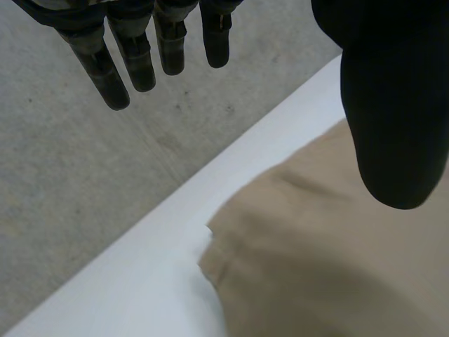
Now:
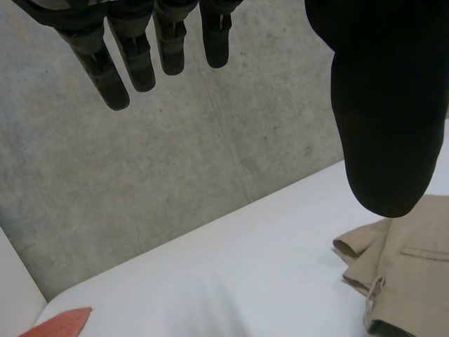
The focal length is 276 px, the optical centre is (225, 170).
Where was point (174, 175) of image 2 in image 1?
[76, 177]
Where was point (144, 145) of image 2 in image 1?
[20, 150]
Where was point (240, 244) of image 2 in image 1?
[174, 236]
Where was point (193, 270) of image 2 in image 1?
[121, 287]
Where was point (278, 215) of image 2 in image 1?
[212, 188]
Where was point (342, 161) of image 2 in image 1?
[269, 113]
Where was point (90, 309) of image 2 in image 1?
out of view
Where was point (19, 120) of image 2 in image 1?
out of view
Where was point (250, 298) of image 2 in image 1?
[192, 302]
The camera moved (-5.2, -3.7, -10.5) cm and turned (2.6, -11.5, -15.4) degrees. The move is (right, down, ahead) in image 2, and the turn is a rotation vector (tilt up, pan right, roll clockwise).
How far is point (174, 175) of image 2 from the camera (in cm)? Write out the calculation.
Match in image 1: (76, 177)
Lens distortion: small
Corrected for the turn = (76, 177) rotated by (-2.6, 11.5, 15.4) degrees = (142, 159)
Shift in x = 142 - 174 = -32 px
Pixels from centre = 142 - 225 = -83 px
Depth = (focal length * move right - pixels from centre * move ahead) / shift = (276 * (-5.2) - (-83) * (-10.5)) / (-32) = (-1435.2 - 871.5) / (-32) = -2306.7 / (-32) = 72.1 cm
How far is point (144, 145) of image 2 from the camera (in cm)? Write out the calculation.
Match in image 1: (20, 150)
Lens distortion: small
Corrected for the turn = (20, 150) rotated by (-2.6, 11.5, 15.4) degrees = (105, 123)
Shift in x = 105 - 144 = -39 px
Pixels from centre = 105 - 225 = -120 px
Depth = (focal length * move right - pixels from centre * move ahead) / shift = (276 * (-5.2) - (-120) * (-10.5)) / (-39) = (-1435.2 - 1260) / (-39) = -2695.2 / (-39) = 69.1 cm
